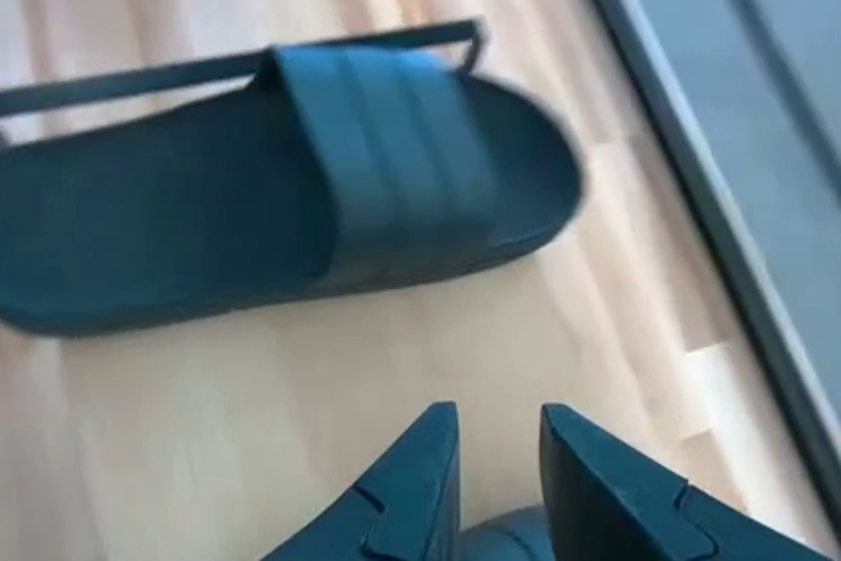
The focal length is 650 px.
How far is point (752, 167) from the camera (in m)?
1.65
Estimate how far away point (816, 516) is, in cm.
44.7
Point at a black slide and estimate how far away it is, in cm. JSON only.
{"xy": [369, 173], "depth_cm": 22.3}
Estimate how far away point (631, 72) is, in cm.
52.6
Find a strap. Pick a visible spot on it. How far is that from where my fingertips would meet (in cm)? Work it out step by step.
Where the fingertips would meet: pixel (517, 430), depth ≈ 10.9 cm
Strap: pixel (379, 98), depth ≈ 23.6 cm
Ahead = object depth − fingertip depth = 23.6 − 10.9 = 12.7 cm
Right of the fingertips ≈ -3.8 cm
Down from the fingertips ≈ -9.9 cm
Straight-line distance = √(ahead² + right² + down²) = √(12.7² + (-3.8)² + (-9.9)²) = 16.5 cm
